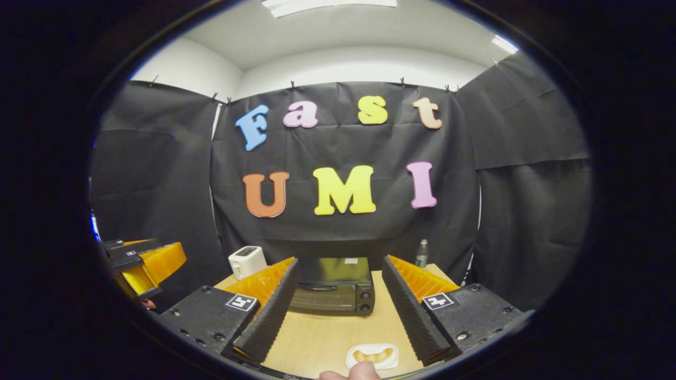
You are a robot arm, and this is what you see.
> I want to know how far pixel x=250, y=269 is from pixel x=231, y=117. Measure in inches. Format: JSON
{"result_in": 42.2}
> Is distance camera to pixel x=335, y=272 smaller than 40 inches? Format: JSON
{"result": true}
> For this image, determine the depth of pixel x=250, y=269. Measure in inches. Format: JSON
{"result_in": 24.9}
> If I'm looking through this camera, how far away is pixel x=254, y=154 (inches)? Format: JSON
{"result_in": 37.0}
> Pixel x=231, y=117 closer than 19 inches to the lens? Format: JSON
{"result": false}
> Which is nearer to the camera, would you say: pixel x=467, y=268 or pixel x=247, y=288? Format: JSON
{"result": "pixel x=247, y=288"}
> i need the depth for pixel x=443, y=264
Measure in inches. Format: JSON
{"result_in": 34.8}
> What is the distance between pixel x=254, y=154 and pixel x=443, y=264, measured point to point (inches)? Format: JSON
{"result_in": 58.4}
